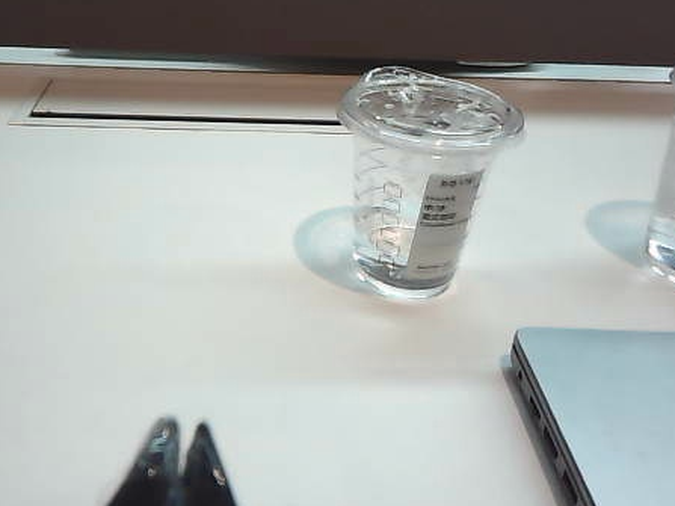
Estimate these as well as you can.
Any white label in view?
Answer:
Yep
